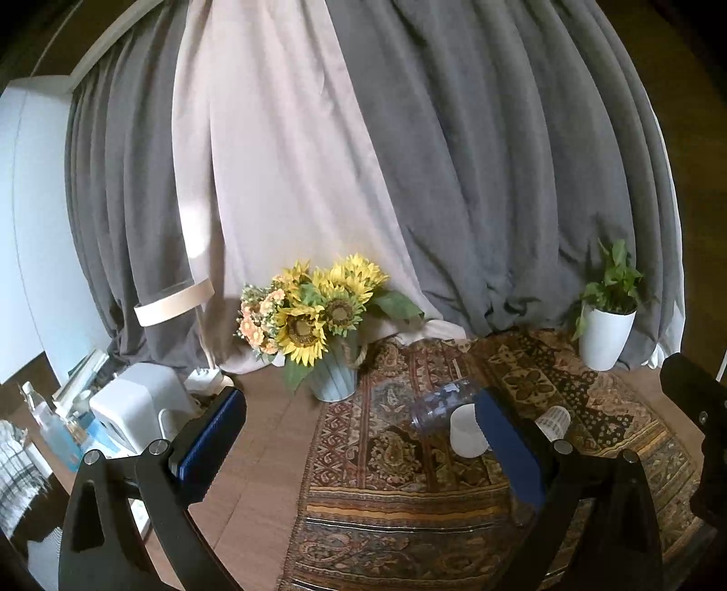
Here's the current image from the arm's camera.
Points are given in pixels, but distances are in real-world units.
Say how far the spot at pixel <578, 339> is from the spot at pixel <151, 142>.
About 1.235 meters
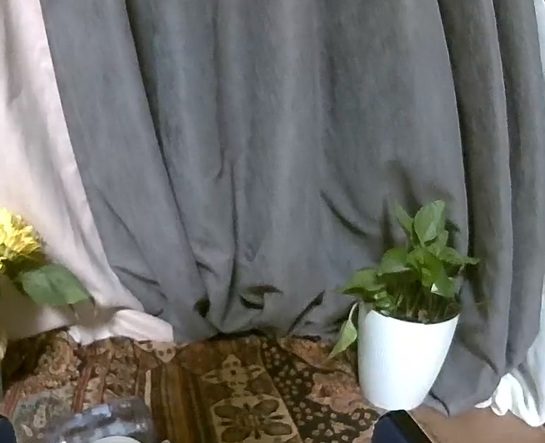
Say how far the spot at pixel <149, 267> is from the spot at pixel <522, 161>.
About 0.563 meters
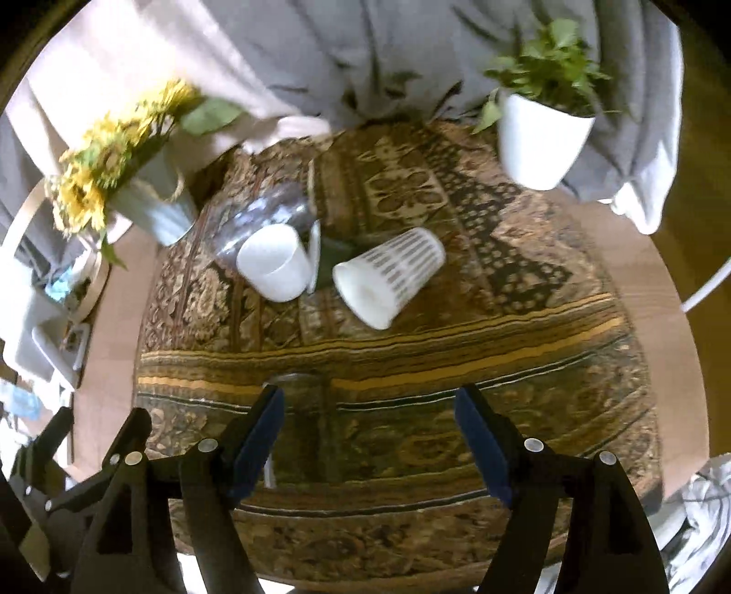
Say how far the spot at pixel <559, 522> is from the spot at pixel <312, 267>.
About 0.354 meters
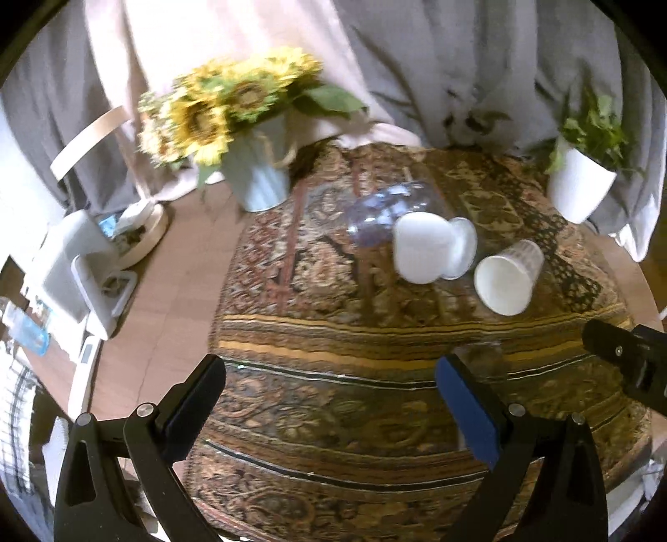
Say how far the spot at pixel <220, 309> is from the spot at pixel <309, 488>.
About 0.245 meters
